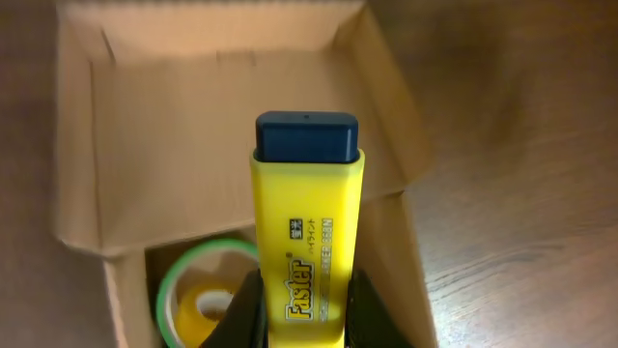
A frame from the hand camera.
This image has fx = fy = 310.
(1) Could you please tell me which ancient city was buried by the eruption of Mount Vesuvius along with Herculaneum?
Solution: Pompeii
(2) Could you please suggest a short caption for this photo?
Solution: Highlighter held above an open cardboard box
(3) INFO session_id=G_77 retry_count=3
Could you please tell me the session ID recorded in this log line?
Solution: The session ID recorded in the log line is G_77.
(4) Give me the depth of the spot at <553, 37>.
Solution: About 42.2 cm
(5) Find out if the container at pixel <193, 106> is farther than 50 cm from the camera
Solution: Nope
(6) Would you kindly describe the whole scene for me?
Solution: A gripper holds a yellow highlighter with a dark cap upright in the foreground. Behind it, out of focus, is an open cardboard box with round, ring-shaped items inside that look like rolls of tape. The box rests on a brown wooden surface.
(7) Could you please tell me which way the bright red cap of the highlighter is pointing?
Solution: The highlighter's cap is actually dark navy blue rather than bright red, and it points toward the top of the photo.
